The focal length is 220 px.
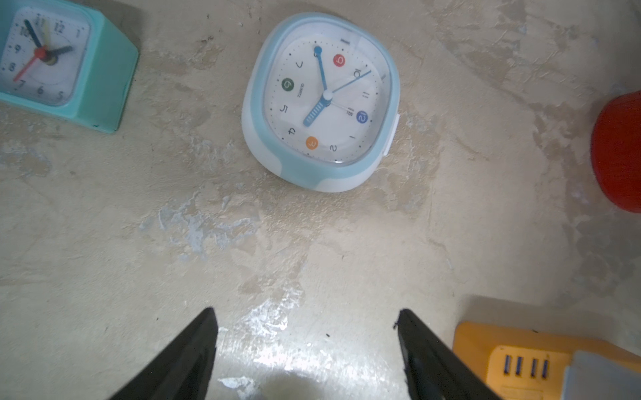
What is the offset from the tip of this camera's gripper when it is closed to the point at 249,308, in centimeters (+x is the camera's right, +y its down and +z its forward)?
(-4.3, 2.7, 6.6)

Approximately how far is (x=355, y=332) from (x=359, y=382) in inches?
1.38

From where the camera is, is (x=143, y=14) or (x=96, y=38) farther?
(x=143, y=14)

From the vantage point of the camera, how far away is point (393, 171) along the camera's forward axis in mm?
179

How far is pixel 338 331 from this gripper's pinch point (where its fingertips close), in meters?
0.09

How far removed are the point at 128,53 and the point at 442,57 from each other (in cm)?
23.5

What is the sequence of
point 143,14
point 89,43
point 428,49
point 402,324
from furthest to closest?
point 428,49 → point 143,14 → point 89,43 → point 402,324

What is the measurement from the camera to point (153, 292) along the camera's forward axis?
153 mm

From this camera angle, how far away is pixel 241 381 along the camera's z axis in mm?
159

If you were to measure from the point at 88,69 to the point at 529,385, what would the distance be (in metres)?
0.34

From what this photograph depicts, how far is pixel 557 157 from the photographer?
0.656 feet

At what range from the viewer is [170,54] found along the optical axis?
15.9 centimetres

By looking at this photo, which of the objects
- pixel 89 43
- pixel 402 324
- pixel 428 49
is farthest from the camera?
pixel 428 49

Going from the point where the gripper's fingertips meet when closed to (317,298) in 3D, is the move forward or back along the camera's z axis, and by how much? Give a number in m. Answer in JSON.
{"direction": "forward", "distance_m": 0.072}

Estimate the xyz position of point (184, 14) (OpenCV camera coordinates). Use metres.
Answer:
(-0.090, -0.121, 0.161)

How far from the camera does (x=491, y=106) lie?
0.633 feet

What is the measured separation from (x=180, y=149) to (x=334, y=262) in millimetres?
135

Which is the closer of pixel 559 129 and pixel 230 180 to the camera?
pixel 230 180

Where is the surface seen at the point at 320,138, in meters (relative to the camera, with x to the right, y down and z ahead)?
(0.006, -0.032, 0.139)

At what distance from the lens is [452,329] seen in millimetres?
181

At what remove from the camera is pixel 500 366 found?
153mm

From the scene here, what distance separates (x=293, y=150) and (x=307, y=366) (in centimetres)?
14.6

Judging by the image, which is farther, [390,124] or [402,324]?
[390,124]

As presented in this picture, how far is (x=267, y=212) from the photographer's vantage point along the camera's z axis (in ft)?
0.54

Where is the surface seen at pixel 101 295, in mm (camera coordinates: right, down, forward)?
(-139, 63, 149)

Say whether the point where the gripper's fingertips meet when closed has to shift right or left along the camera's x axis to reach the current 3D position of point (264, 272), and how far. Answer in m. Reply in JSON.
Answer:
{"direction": "left", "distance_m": 0.034}

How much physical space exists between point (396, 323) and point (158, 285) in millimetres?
176
